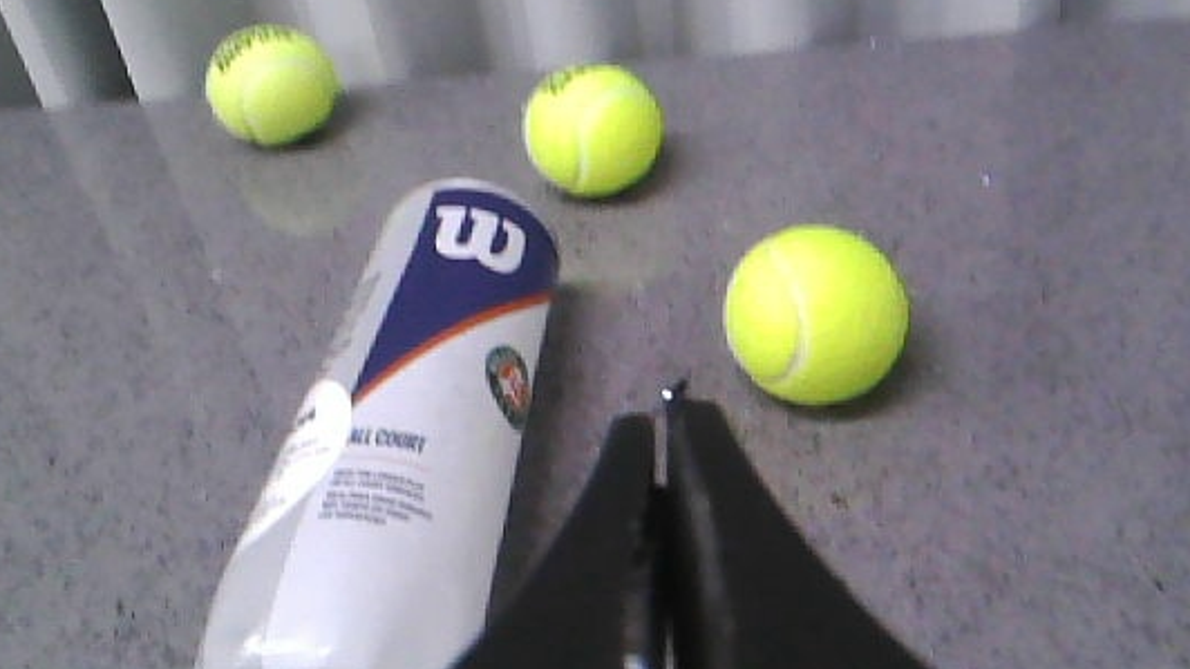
Question: Width across the loose ball, please.
Answer: Looks like 2.6 inches.

Question: How far does the loose ball lie from the point of view of this shot?
Answer: Roughly 15.0 inches from the viewpoint.

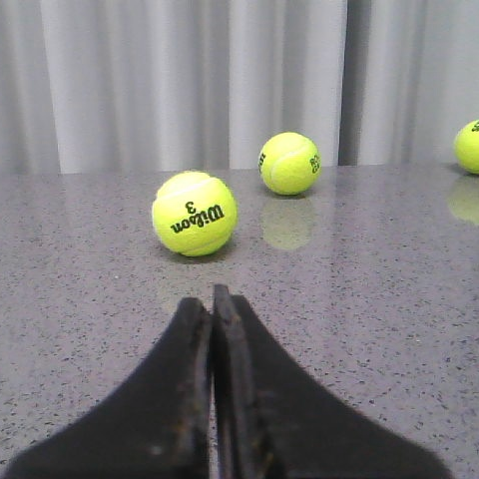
Question: Width across the Wilson-marked ball, please.
Answer: Looks like 2.6 inches.

Question: How far does the Wilson-marked ball lie from the point of view of this shot?
Answer: Roughly 14.4 inches from the viewpoint.

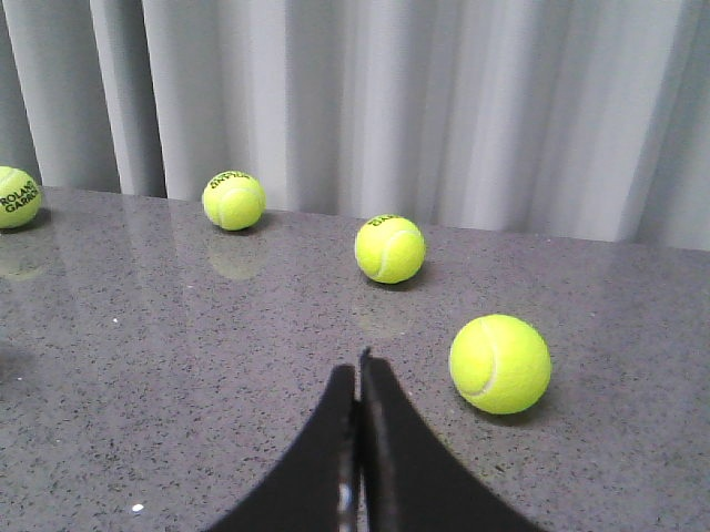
Question: Width across the tennis ball, please.
Answer: Looks like 2.6 inches.

Question: How far does the tennis ball lie from the point of view of this shot?
Answer: Roughly 13.8 inches from the viewpoint.

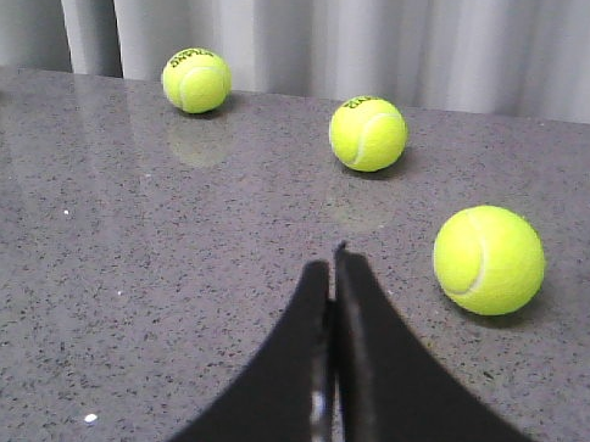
Question: Width across the ball, please.
Answer: Looks like 2.6 inches.

Question: How far does the ball lie from the point of view of this shot?
Answer: Roughly 13.8 inches from the viewpoint.

